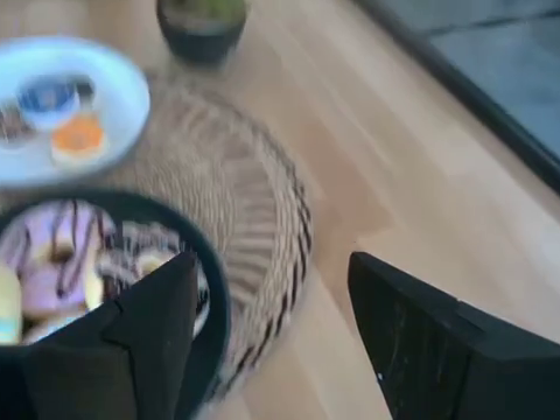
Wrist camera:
Question: depth of the spot at <439, 343>
Answer: 2.8 inches

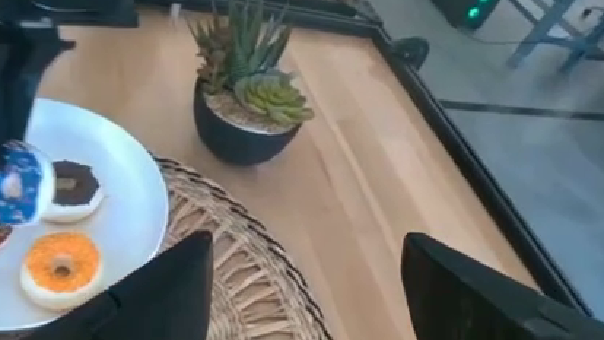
Question: depth of the spot at <295, 193>
Answer: 17.8 inches

